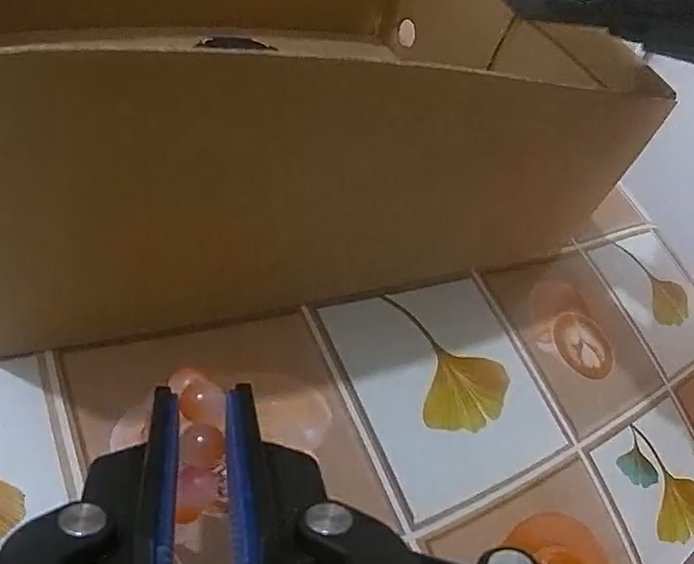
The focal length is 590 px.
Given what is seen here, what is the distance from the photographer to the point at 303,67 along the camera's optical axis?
0.127m

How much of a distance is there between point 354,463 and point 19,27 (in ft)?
0.928

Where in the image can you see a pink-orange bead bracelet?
[204,446]

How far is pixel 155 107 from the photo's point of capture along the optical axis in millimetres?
117

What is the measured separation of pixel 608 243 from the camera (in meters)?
0.360

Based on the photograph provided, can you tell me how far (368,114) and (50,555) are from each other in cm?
12.7

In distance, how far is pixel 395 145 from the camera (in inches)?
6.65

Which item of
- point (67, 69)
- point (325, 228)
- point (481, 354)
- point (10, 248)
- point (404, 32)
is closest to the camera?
point (67, 69)

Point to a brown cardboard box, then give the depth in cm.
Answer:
(288, 188), 16.3 cm

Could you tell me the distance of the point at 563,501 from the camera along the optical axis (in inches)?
8.78

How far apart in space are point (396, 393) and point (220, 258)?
91 mm

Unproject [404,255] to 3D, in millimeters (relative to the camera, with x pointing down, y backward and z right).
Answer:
(-10, -234, 23)

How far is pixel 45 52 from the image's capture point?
0.306 feet

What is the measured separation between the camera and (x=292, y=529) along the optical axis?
8.1 centimetres

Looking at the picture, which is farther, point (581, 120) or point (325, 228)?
point (581, 120)

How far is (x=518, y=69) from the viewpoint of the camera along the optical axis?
32.6 centimetres

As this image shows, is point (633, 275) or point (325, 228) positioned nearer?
point (325, 228)

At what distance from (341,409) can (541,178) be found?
0.408 feet

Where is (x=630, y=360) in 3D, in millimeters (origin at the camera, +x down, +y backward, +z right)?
(43, -300, 161)
